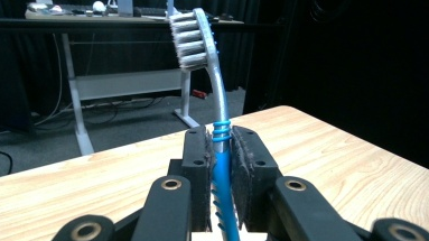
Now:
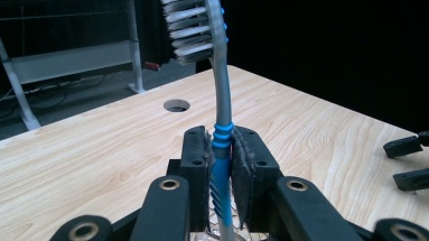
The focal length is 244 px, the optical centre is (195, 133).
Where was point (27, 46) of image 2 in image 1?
[91, 67]
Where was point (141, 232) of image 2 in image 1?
on the gripper
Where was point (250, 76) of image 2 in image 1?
[313, 121]
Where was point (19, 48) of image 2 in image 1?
[84, 68]
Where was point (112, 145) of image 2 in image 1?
hidden
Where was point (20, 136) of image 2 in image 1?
[74, 160]
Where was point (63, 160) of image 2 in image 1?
[111, 195]
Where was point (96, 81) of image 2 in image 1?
[146, 103]
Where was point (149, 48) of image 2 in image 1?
[199, 77]
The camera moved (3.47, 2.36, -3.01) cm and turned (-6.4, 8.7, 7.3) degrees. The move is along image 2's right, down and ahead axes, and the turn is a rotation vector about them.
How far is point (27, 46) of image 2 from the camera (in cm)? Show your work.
Same point in image 1: (91, 67)
Lens distortion: small
With the camera's turn undone = (91, 67) rotated by (6.4, -8.7, -7.3) degrees = (28, 48)
Disparity in y = 48 - 46 = 2 px, too small to triangulate
Depth by eye: about 146.0 cm
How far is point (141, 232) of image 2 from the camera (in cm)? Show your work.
Same point in image 1: it moves with the camera, so can't triangulate
Depth by eye: about 5.3 cm
